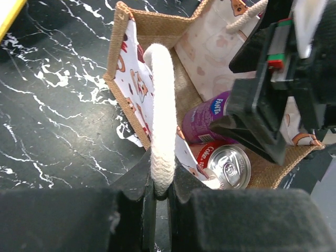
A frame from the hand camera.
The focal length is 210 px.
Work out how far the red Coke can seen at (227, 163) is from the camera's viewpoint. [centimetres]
The camera is 21.7 cm from the red Coke can seen at (227, 163).

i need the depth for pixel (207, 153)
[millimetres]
It's roughly 221 mm from the lens.

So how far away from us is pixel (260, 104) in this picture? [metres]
Depth: 0.107 m.

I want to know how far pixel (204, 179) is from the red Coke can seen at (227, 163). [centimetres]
Somewhere around 5.7 cm.

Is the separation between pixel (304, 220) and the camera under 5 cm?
Yes

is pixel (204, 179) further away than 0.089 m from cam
Yes

